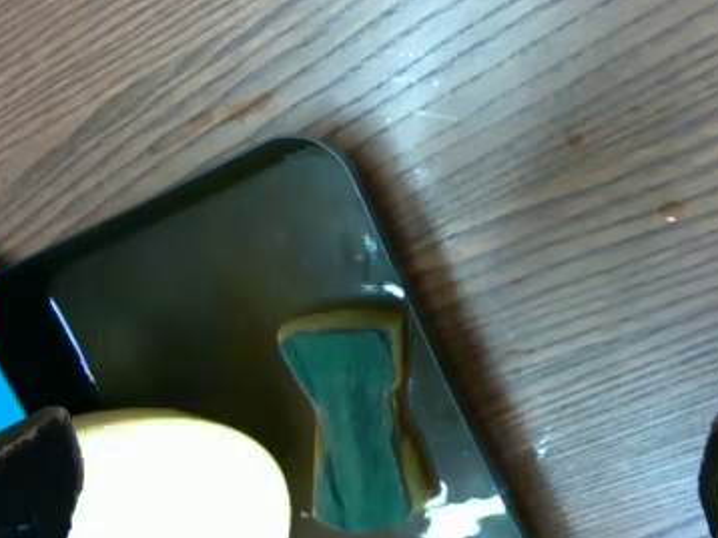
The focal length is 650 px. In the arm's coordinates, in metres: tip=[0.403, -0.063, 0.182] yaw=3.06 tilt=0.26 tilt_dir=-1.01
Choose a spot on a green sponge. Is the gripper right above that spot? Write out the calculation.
Green sponge: at (349, 410)
Spot straight below the gripper: (460, 195)
Gap right in the picture ≈ -0.041 m
Gap up in the picture ≈ -0.087 m
Picture right, in the arm's axes = (cos(yaw), sin(yaw)) = (cos(3.06), sin(3.06)) = (-0.997, 0.082)
Picture up, in the arm's axes = (-sin(yaw), cos(yaw)) = (-0.082, -0.997)
Move = gap right × picture right + gap up × picture up = -0.041 × (-0.997, 0.082) + (-0.087) × (-0.082, -0.997) = (0.048, 0.083) m
Target = tip + move = (0.403, -0.063) + (0.048, 0.083) = (0.451, 0.020) m
Length of the move = √(0.048² + 0.083²) = 0.096 m
Lined up (within 0.02 m)? 0.096 ≥ 0.02, so no
